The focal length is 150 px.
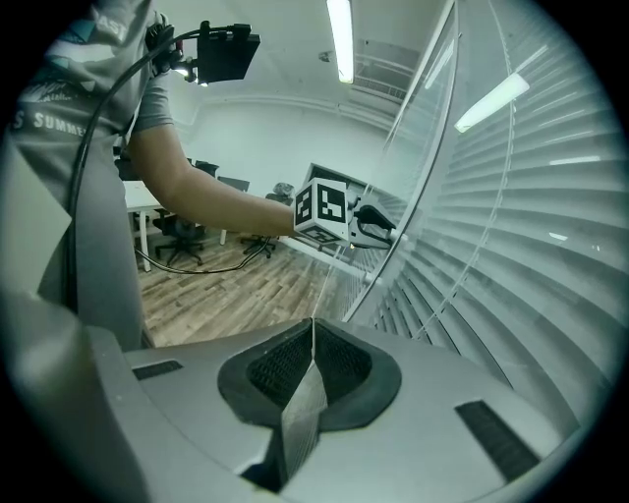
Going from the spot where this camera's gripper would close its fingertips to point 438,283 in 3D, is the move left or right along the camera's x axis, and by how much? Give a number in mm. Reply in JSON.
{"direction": "right", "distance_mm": 181}

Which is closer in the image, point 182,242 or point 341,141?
point 182,242

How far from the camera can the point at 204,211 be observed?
0.24 meters

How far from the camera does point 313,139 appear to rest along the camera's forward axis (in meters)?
2.64

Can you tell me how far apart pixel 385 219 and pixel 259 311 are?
1592mm

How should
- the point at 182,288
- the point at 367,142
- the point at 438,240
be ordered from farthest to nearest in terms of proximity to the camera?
the point at 367,142 → the point at 182,288 → the point at 438,240

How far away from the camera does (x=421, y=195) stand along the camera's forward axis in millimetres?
245

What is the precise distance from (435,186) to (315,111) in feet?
11.55

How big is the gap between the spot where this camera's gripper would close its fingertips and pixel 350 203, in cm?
20.9

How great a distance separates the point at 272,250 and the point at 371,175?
2.42 m

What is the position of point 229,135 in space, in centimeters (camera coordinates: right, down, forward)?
(-212.9, -288.4, 293.4)

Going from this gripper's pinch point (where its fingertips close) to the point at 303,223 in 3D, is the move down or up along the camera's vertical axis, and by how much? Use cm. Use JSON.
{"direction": "up", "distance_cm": 9.0}

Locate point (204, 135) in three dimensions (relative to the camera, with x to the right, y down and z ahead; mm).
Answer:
(-3096, -3243, 3053)

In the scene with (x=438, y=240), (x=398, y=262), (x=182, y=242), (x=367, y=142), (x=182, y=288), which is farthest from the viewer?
(x=367, y=142)

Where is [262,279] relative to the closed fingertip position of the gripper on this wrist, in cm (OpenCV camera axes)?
(-69.9, 38.3, 189.3)

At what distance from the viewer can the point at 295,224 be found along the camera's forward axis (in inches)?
9.54

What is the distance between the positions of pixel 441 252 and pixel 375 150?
3085 mm

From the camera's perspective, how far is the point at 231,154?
306.7 cm

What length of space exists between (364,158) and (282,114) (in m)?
2.07

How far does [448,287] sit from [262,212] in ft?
1.03

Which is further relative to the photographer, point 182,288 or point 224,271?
point 224,271

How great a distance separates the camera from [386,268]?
11.90 inches

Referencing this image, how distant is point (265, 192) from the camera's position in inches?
124.46

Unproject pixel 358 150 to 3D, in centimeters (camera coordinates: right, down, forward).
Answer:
(86.9, -189.2, 251.3)

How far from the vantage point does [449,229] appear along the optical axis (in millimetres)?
180

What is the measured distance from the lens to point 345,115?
2125mm
